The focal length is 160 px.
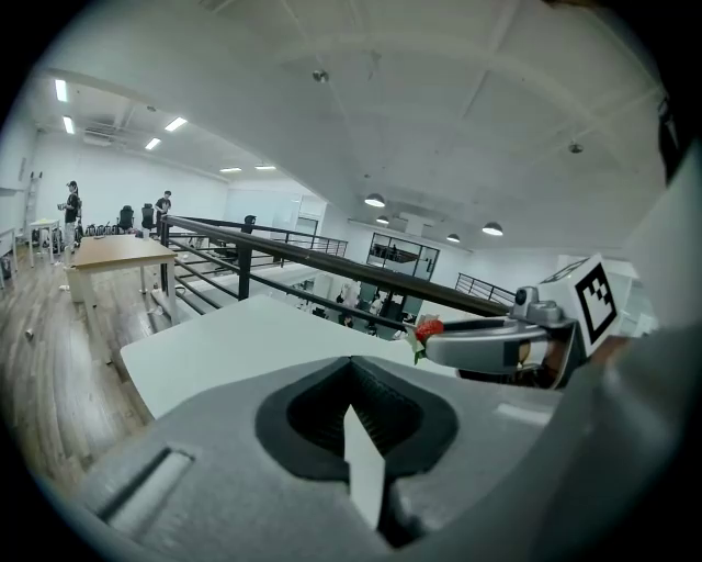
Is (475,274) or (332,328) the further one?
(475,274)

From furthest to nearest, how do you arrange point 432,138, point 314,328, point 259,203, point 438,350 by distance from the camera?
point 259,203 > point 432,138 > point 314,328 > point 438,350

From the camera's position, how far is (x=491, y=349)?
0.09 metres

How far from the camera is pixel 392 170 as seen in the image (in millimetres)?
4494

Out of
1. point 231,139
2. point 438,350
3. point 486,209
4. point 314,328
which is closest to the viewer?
point 438,350

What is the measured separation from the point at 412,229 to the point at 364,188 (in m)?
2.60

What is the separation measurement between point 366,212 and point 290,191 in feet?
11.79

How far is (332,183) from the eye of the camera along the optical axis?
473.2 cm

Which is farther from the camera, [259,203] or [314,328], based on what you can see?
[259,203]

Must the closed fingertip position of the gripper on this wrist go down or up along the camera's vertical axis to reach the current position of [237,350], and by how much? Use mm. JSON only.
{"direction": "down", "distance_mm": 159}

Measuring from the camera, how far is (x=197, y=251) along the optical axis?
109.2 cm

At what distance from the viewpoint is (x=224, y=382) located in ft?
0.95

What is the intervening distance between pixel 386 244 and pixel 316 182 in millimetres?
5129

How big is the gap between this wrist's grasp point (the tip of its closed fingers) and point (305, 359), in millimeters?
414

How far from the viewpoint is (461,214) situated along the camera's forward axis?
5.75m

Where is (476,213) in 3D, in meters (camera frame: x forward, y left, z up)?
(5.168, -4.918, 2.397)

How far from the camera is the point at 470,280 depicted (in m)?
6.66

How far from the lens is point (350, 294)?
28.888 ft

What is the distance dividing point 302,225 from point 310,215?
0.51m

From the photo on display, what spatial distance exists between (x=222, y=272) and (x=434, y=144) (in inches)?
206.97

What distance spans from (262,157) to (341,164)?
2962mm

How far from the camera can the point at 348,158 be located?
452.2cm

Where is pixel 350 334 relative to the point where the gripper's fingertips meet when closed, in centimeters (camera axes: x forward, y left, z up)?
(53.0, -0.2, -18.0)

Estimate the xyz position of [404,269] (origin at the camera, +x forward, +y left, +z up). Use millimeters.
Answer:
(8357, -2937, 348)

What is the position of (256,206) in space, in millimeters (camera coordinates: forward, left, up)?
(5718, 3584, 2710)

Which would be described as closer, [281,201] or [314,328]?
[314,328]

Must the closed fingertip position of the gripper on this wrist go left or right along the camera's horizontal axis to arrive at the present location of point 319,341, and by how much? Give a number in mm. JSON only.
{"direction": "left", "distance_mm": 106}
